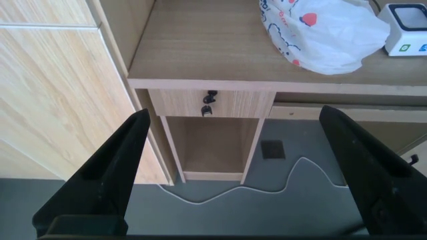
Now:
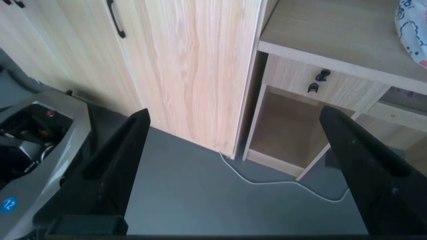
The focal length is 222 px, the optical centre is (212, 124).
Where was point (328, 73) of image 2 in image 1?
[215, 92]
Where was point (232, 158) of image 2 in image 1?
[171, 184]
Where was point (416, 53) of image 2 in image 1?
[287, 53]
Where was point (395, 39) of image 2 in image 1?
[268, 39]
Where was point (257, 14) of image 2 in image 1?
[107, 53]
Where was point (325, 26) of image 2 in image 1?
[200, 41]
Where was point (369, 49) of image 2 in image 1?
[247, 57]
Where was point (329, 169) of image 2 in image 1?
[266, 161]
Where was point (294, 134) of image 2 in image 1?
[225, 140]
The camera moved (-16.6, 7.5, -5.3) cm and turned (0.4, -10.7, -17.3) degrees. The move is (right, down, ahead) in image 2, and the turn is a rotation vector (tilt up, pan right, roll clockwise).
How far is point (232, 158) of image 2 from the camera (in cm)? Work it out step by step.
In image 1: (171, 184)
Lens distortion: small
With the camera's turn undone = (171, 184) rotated by (-0.4, 10.7, 17.3) degrees = (196, 176)
Shift in x = 196 − 232 = -36 px
Pixels from centre = 196 − 212 = -16 px
Depth = (focal length × move right − pixels from centre × move ahead) ÷ shift = (222 × (-16.6) − (-16) × (-5.3)) ÷ (-36) = (-3685.2 − 84.8) ÷ (-36) = -3770 ÷ (-36) = 104.7 cm
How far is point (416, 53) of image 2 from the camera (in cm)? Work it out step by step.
In image 1: (287, 53)
Lens distortion: small
With the camera's turn undone = (287, 53) rotated by (-0.4, 10.7, 17.3) degrees = (356, 82)
Shift in x = 356 − 416 = -60 px
Pixels from centre = 356 − 212 = 144 px
Depth = (focal length × move right − pixels from centre × move ahead) ÷ shift = (222 × (-16.6) − 144 × (-5.3)) ÷ (-60) = (-3685.2 − (-763.2)) ÷ (-60) = -2922 ÷ (-60) = 48.7 cm
